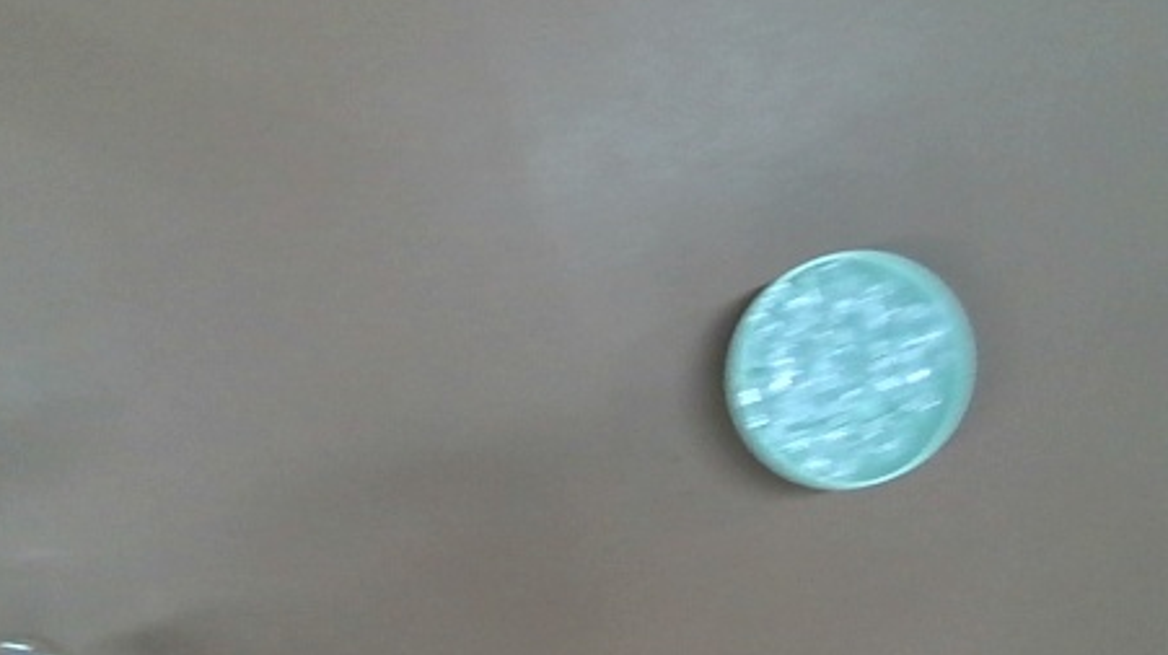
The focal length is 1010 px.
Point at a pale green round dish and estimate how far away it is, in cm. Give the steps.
Location: (850, 355)
Endpoints: (726, 371), (975, 371)
Size in pixels = 975 − 726 = 249 px
Real size ≈ 14.0 cm
Distance = focal length × real size / size in pixels = 1010 × 14.0 / 249 = 56.8 cm
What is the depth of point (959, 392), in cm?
56.7
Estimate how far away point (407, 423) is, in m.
0.625
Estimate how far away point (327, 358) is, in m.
0.619
